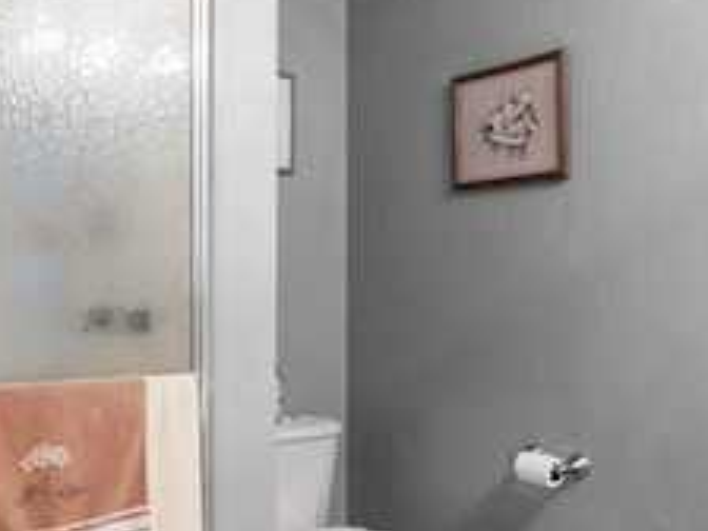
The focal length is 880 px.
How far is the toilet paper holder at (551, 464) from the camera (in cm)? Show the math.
Opposite edges: (511, 459), (590, 472)
Actual size ~ 19.9 cm
Size in the image = sqrt((590 - 511)**2 + (472 - 459)**2) = 80 px
Distance = focal length * actual size / size in the image = 880 * 19.9 / 80 = 218.9 cm
